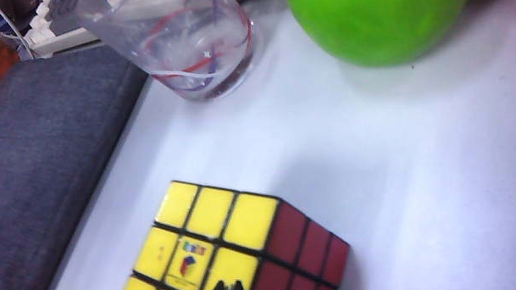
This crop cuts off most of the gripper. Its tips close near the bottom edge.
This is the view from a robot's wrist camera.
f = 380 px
[request] Which side would I find the cube at <212, 234> on relative to my fingers, left or right? Reply in plain English.
[reply] My answer: left.
[request] From where this photo was taken, how far away is the cube at <212, 234>? Reply in plain English.
[reply] Somewhere near 134 mm.
